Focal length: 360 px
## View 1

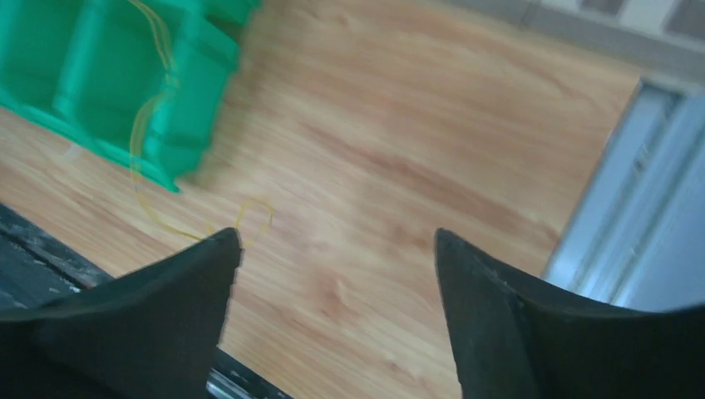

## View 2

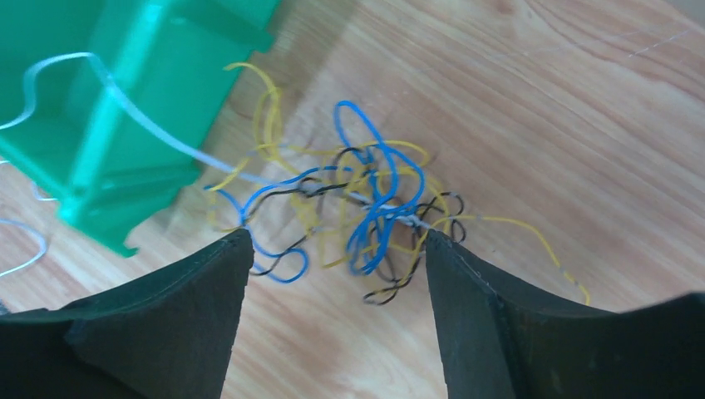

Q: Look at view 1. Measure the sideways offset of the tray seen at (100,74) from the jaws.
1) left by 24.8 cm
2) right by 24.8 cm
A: 1
